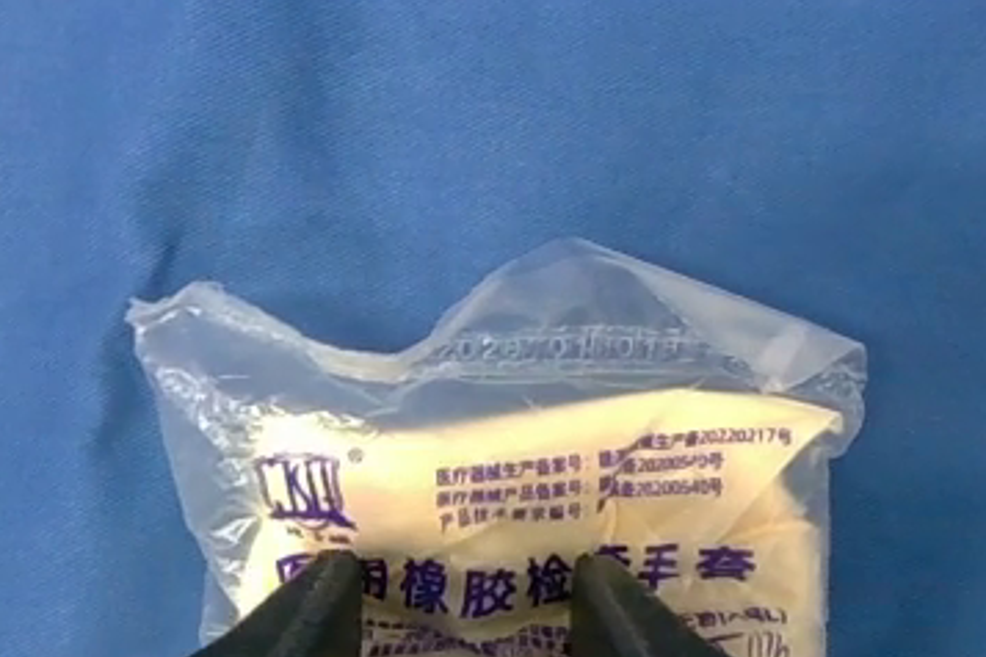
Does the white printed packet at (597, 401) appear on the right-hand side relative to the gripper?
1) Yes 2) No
1) Yes

